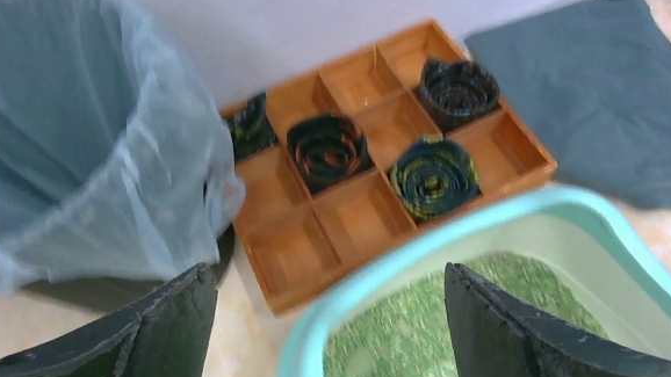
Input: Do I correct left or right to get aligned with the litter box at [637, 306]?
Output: right
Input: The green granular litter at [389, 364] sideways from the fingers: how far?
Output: right: 5.9 cm
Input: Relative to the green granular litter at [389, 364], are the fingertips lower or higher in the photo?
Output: higher
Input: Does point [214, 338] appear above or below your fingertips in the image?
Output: below
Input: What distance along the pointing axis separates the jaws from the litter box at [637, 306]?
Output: 11.6 cm
